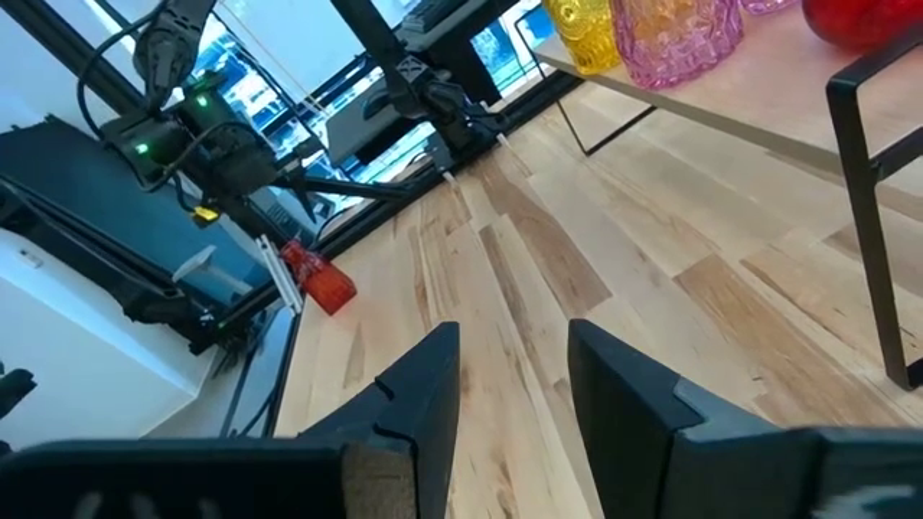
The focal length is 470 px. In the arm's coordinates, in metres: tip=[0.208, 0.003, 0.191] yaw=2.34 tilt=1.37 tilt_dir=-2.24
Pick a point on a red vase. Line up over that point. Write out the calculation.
Red vase: pixel (857, 23)
Going straight down, the gripper lands: below the image
Offset right in the image ≈ 0.153 m
Offset up in the image ≈ 0.138 m
Image right, in the arm's axes = (cos(yaw), sin(yaw)) = (cos(2.34), sin(2.34)) = (-0.696, 0.718)
Image up, in the arm's axes = (-sin(yaw), cos(yaw)) = (-0.718, -0.696)
Move = offset right * image right + offset up * image up = 0.153 * (-0.696, 0.718) + 0.138 * (-0.718, -0.696) = (-0.206, 0.014) m
New position = tip + move = (0.208, 0.003) + (-0.206, 0.014) = (0.002, 0.017) m
Length of the move = sqrt((-0.206)^2 + 0.014^2) = 0.206 m
Lined up already (within 0.02 m)? 0.206 >= 0.02, so no
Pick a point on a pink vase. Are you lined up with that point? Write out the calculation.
Pink vase: pixel (678, 35)
Going straight down, the gripper lands: below the image
Offset right in the image ≈ 0.107 m
Offset up in the image ≈ 0.212 m
Image right, in the arm's axes = (cos(yaw), sin(yaw)) = (cos(2.34), sin(2.34)) = (-0.696, 0.718)
Image up, in the arm's axes = (-sin(yaw), cos(yaw)) = (-0.718, -0.696)
Move = offset right * image right + offset up * image up = 0.107 * (-0.696, 0.718) + 0.212 * (-0.718, -0.696) = (-0.227, -0.071) m
New position = tip + move = (0.208, 0.003) + (-0.227, -0.071) = (-0.019, -0.068) m
Length of the move = sqrt((-0.227)^2 + (-0.071)^2) = 0.238 m
Lined up (within 0.02 m)? 0.238 >= 0.02, so no
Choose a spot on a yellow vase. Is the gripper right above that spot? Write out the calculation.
Yellow vase: pixel (597, 51)
Going straight down, the gripper lands: below the image
Offset right in the image ≈ 0.074 m
Offset up in the image ≈ 0.300 m
Image right, in the arm's axes = (cos(yaw), sin(yaw)) = (cos(2.34), sin(2.34)) = (-0.696, 0.718)
Image up, in the arm's axes = (-sin(yaw), cos(yaw)) = (-0.718, -0.696)
Move = offset right * image right + offset up * image up = 0.074 * (-0.696, 0.718) + 0.300 * (-0.718, -0.696) = (-0.267, -0.156) m
New position = tip + move = (0.208, 0.003) + (-0.267, -0.156) = (-0.059, -0.153) m
Length of the move = sqrt((-0.267)^2 + (-0.156)^2) = 0.309 m
Lined up (within 0.02 m)? 0.309 >= 0.02, so no
